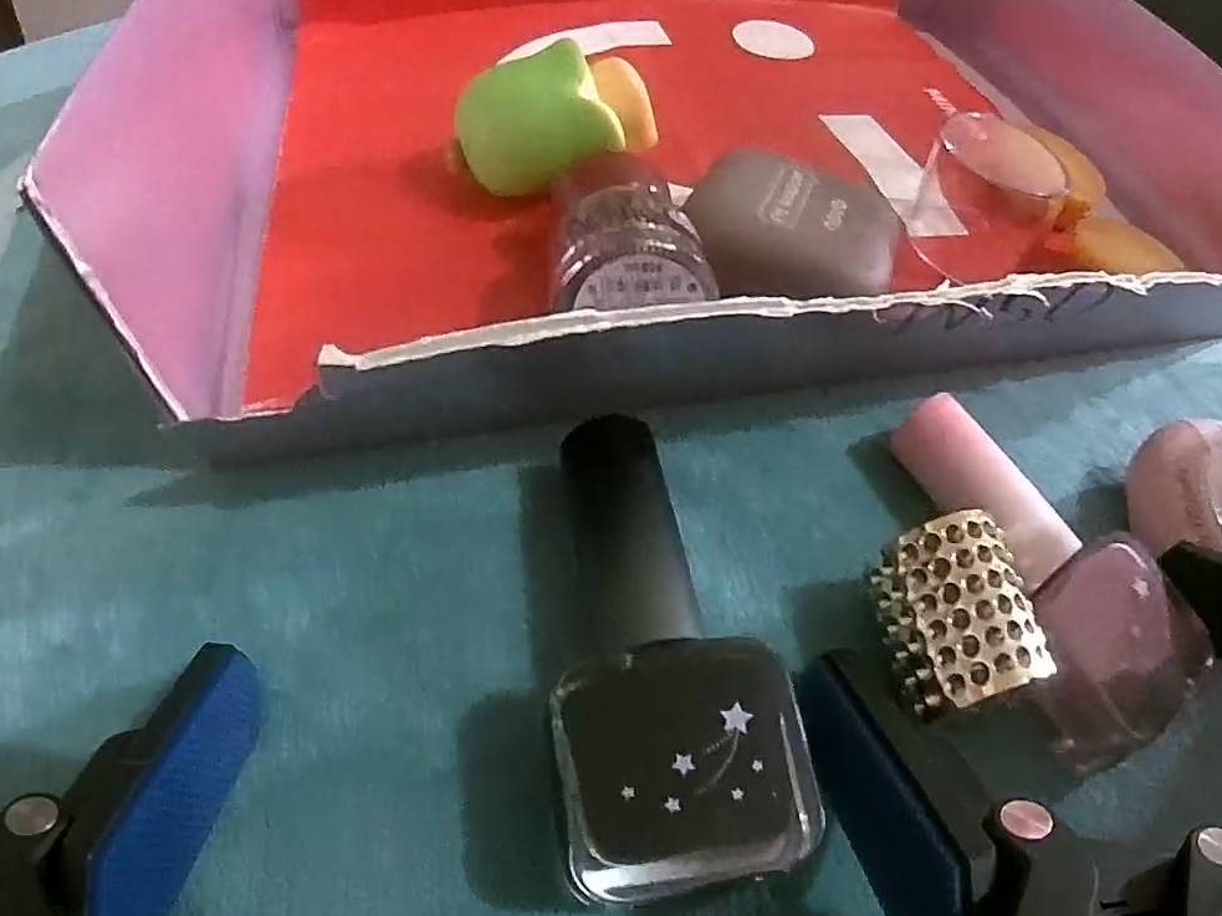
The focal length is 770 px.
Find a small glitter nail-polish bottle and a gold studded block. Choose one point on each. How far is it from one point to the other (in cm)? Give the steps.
Small glitter nail-polish bottle: at (629, 249), depth: about 12.9 cm
Gold studded block: at (961, 630), depth: about 9.9 cm
Offset across the image: about 7.7 cm
Depth offset = 12.9 - 9.9 = 3.0 cm
Total distance = sqrt(offset across the image^2 + depth offset^2) = sqrt(7.7^2 + 3.0^2) = 8.3 cm
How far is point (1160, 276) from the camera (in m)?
0.122
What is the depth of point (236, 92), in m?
0.187
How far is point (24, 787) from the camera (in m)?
0.101
